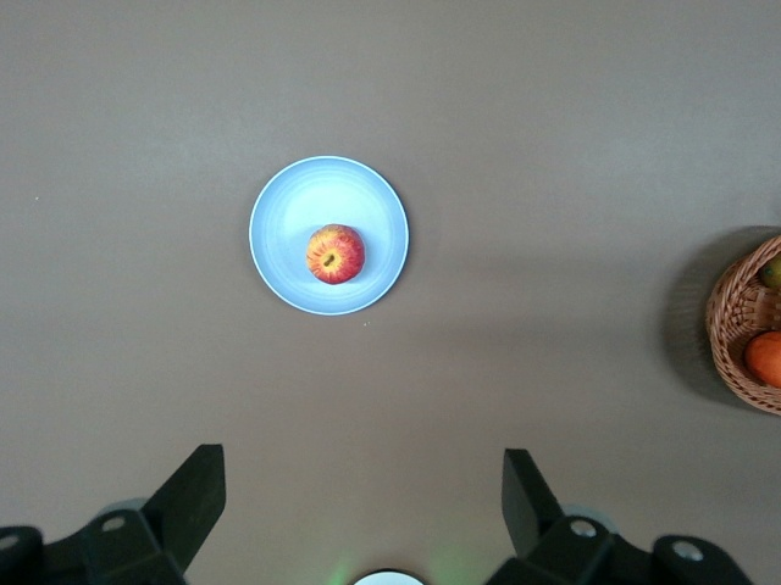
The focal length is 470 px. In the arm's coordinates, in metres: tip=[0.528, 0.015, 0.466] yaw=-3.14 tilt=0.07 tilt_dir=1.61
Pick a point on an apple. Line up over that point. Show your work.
Apple: at (334, 250)
Where the gripper would land: (385, 290)
Gap right in the picture ≈ -0.057 m
Gap up in the picture ≈ 0.055 m
Picture right, in the arm's axes = (cos(yaw), sin(yaw)) = (cos(-3.14), sin(-3.14)) = (-1.000, -0.002)
Picture up, in the arm's axes = (-sin(yaw), cos(yaw)) = (0.002, -1.000)
Move = gap right * picture right + gap up * picture up = -0.057 * (-1.000, -0.002) + 0.055 * (0.002, -1.000) = (0.057, -0.055) m
New position = tip + move = (0.528, 0.015) + (0.057, -0.055) = (0.585, -0.040) m
Length of the move = sqrt(0.057^2 + (-0.055)^2) = 0.079 m
Already lined up (within 0.02 m)? 0.079 >= 0.02, so no
